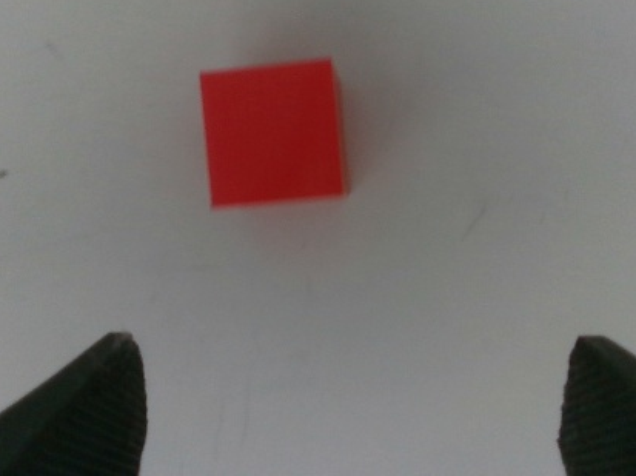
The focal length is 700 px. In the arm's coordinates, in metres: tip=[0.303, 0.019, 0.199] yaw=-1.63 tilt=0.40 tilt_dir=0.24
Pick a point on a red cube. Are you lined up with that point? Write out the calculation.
Red cube: pixel (271, 133)
Where the gripper would land: (385, 285)
Gap right in the picture ≈ -0.037 m
Gap up in the picture ≈ 0.057 m
Picture right, in the arm's axes = (cos(yaw), sin(yaw)) = (cos(-1.63), sin(-1.63)) = (-0.059, -0.998)
Picture up, in the arm's axes = (-sin(yaw), cos(yaw)) = (0.998, -0.059)
Move = gap right × picture right + gap up × picture up = -0.037 × (-0.059, -0.998) + 0.057 × (0.998, -0.059) = (0.059, 0.034) m
Target = tip + move = (0.303, 0.019) + (0.059, 0.034) = (0.362, 0.053) m
Length of the move = √(0.059² + 0.034²) = 0.068 m
Lined up (within 0.02 m)? 0.068 ≥ 0.02, so no
